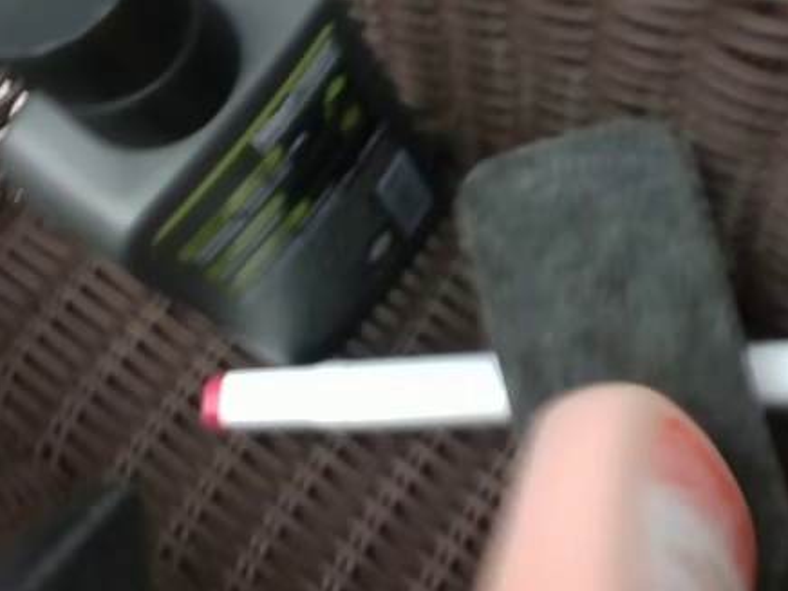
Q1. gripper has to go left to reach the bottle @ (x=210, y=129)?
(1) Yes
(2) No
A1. 1

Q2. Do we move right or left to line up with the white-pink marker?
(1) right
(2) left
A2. 2

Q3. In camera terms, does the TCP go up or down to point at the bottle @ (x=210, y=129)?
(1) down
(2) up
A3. 2

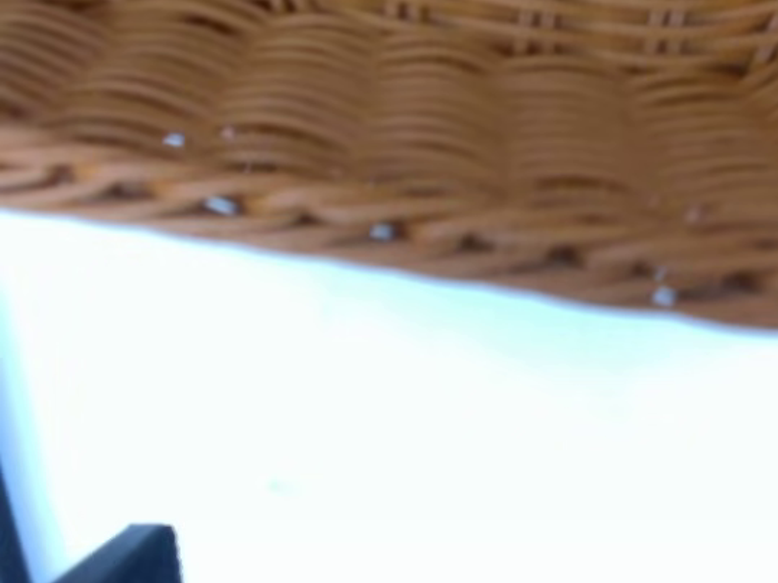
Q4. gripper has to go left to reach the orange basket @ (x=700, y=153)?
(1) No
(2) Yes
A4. 1

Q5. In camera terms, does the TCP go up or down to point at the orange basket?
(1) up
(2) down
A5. 1

